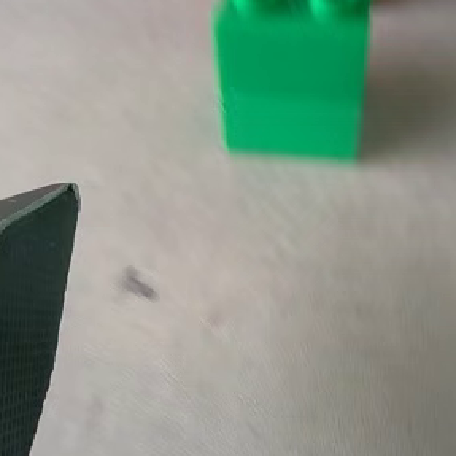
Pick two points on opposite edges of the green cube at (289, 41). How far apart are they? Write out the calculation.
Actual size ≈ 3.8 cm
Opposite edges: (217, 37), (366, 47)
Size in the image = √((366 − 217)² + (47 − 37)²) = 149 px
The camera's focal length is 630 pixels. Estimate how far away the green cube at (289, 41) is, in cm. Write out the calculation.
Depth = focal length × actual size ÷ size in the image = 630 × 3.8 ÷ 149 = 16.1 cm
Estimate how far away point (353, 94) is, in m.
0.17
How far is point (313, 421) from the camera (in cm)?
13.4
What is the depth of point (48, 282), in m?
0.09
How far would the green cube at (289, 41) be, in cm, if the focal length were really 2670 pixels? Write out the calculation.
Depth = focal length × actual size ÷ size in the image = 2670 × 3.8 ÷ 149 = 68.1 cm
